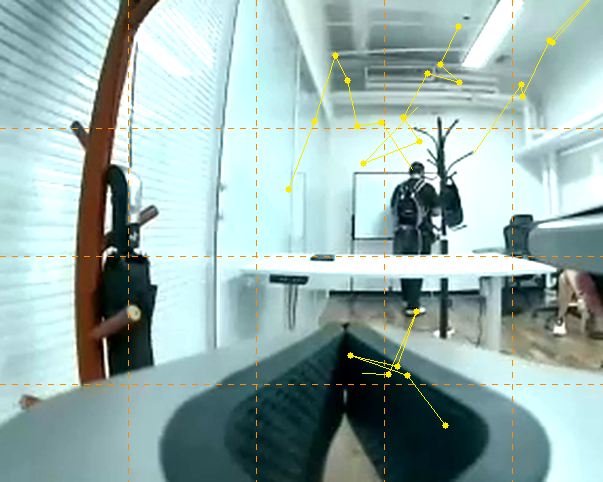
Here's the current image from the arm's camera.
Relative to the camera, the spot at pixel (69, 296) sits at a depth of 0.49 m.
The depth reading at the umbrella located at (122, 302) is 0.34 m.
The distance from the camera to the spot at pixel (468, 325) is 2.88 m.
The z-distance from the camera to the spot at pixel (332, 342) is 0.11 m.
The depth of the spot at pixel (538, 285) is 3.22 m.
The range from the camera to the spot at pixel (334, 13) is 2.91 m.
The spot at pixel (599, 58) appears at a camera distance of 2.10 m.
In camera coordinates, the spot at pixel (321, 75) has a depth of 2.98 m.
